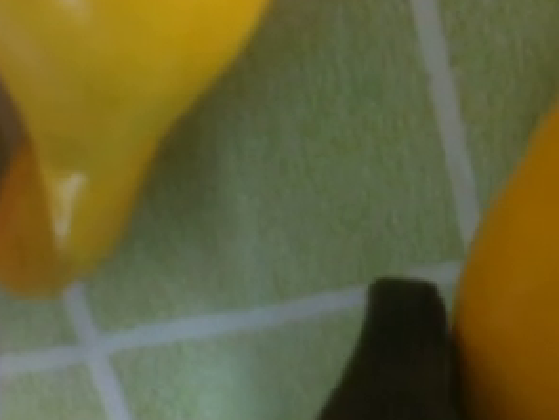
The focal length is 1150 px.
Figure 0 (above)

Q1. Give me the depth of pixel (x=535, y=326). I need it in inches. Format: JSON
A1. {"result_in": 3.4}

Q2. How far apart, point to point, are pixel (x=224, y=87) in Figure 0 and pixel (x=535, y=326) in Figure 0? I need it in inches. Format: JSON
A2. {"result_in": 2.0}

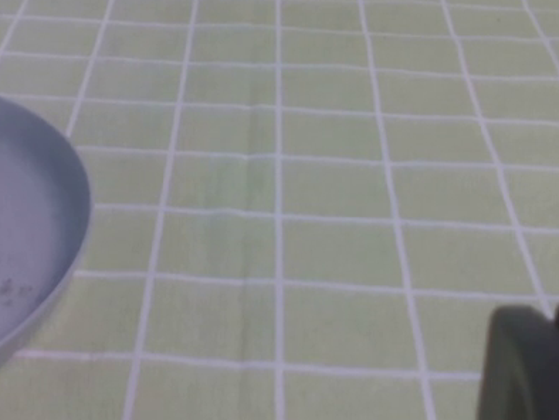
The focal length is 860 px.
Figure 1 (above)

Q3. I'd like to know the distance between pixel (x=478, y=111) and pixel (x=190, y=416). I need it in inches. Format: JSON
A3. {"result_in": 9.8}

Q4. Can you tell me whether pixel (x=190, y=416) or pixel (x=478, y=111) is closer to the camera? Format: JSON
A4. {"result": "pixel (x=190, y=416)"}

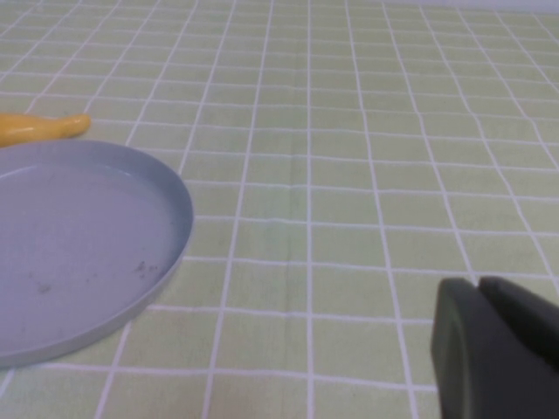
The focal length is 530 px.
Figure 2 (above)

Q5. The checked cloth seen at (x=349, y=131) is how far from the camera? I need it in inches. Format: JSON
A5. {"result_in": 19.2}

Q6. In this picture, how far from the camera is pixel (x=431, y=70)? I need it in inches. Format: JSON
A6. {"result_in": 24.0}

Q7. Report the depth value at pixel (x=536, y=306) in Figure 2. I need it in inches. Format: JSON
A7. {"result_in": 3.9}

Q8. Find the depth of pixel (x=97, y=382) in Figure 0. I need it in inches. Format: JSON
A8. {"result_in": 5.5}

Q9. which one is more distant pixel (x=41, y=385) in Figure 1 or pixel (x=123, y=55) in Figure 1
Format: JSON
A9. {"result": "pixel (x=123, y=55) in Figure 1"}

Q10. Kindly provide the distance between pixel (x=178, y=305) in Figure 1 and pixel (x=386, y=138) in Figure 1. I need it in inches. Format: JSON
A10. {"result_in": 6.2}

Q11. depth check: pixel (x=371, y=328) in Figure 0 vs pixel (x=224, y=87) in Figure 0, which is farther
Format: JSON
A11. {"result": "pixel (x=224, y=87) in Figure 0"}

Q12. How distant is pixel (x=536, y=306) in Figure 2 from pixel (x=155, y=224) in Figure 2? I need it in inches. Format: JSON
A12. {"result_in": 11.4}

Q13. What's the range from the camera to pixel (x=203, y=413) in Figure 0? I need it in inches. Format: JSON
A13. {"result_in": 5.5}

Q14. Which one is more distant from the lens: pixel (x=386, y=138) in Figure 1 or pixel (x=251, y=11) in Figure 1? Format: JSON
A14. {"result": "pixel (x=251, y=11) in Figure 1"}

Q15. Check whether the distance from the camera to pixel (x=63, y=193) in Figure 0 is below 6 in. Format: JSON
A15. {"result": true}

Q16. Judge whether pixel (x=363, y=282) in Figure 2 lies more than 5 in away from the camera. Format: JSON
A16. {"result": true}

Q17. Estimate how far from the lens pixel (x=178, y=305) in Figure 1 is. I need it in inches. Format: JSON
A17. {"result_in": 12.9}

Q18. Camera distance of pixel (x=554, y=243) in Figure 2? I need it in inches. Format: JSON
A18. {"result_in": 14.5}

